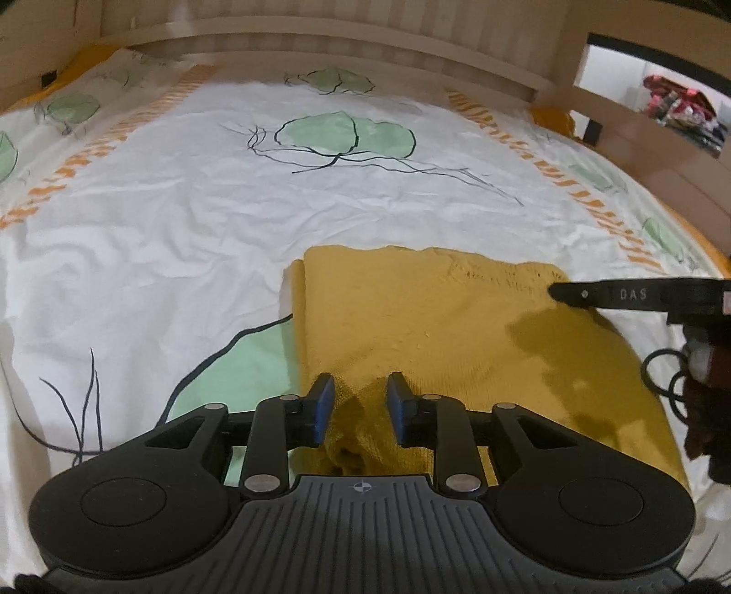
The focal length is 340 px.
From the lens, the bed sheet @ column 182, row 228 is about 9.4 in away.
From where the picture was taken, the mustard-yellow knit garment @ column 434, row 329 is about 6.6 in away.
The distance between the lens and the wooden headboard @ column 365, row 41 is 36.0 in.
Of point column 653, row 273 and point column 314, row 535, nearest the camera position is point column 314, row 535.
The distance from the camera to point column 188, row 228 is 9.4 in.
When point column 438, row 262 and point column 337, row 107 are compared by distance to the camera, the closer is point column 438, row 262.
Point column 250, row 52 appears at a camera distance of 34.0 in.
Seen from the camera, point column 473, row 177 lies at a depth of 16.2 in.
